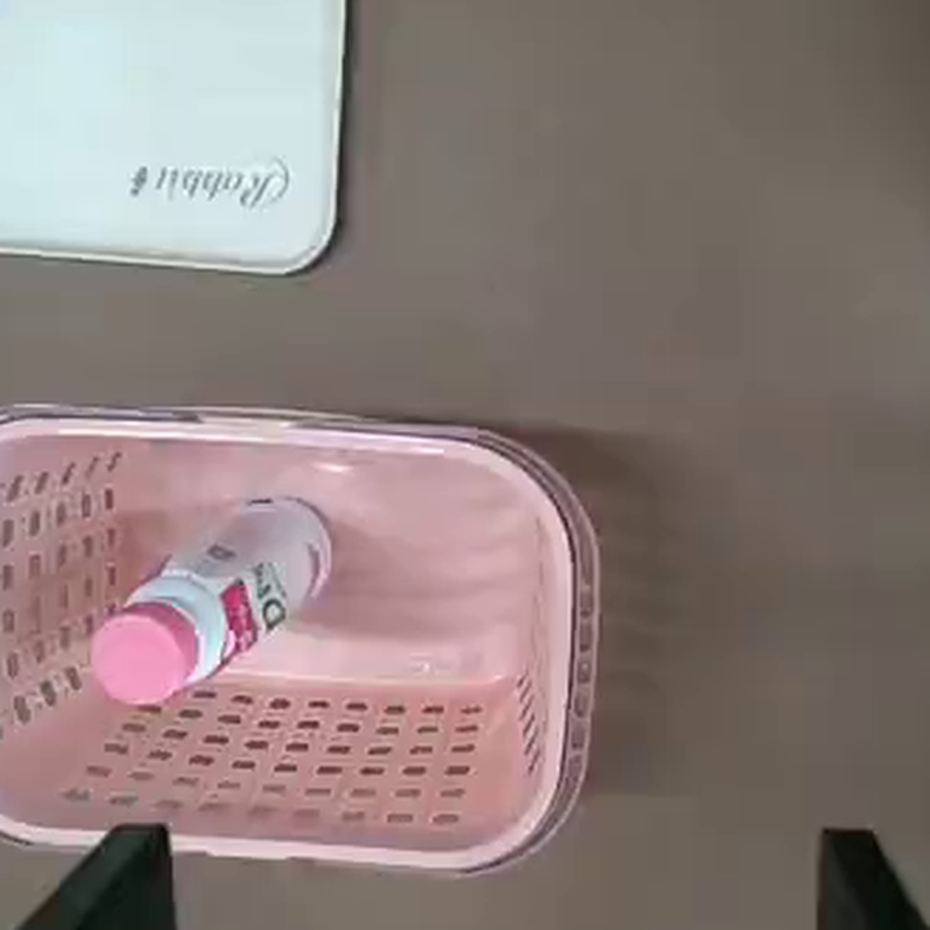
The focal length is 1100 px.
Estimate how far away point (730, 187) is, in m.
0.60
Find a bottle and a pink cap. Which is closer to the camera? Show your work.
Bottle: at (227, 592), depth ~ 47.9 cm
Pink cap: at (145, 648), depth ~ 43.3 cm
Comparison: 43.3 < 47.9
Answer: pink cap
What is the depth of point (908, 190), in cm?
60.2
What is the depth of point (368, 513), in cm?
63.1
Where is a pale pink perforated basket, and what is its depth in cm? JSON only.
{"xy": [402, 727], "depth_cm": 60.6}
